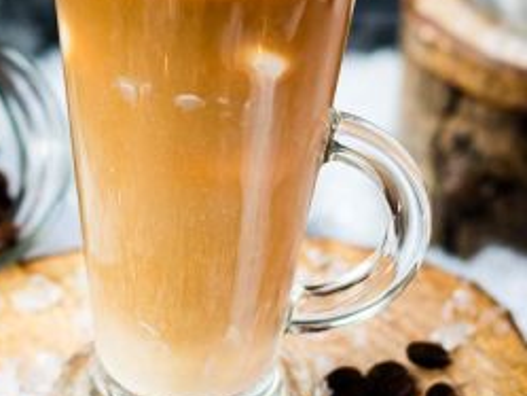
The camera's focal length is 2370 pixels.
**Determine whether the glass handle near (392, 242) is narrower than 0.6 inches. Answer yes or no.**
No.

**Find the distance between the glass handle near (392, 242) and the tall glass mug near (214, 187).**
Roughly 2.2 inches.

